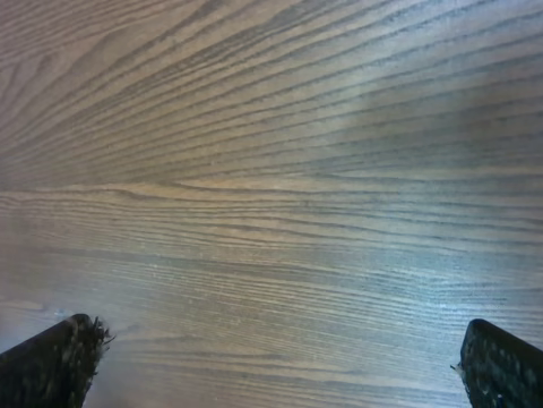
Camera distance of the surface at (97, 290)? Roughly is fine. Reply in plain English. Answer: The camera sees the surface at (97, 290) at a depth of 43cm.
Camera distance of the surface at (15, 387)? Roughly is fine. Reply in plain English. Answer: The camera sees the surface at (15, 387) at a depth of 7cm.
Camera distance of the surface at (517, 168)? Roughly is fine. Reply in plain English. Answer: The camera sees the surface at (517, 168) at a depth of 19cm.
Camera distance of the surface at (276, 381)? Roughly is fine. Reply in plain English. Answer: The camera sees the surface at (276, 381) at a depth of 34cm.
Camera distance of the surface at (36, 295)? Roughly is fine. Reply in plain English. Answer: The camera sees the surface at (36, 295) at a depth of 50cm.
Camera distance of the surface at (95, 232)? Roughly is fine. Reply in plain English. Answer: The camera sees the surface at (95, 232) at a depth of 39cm.
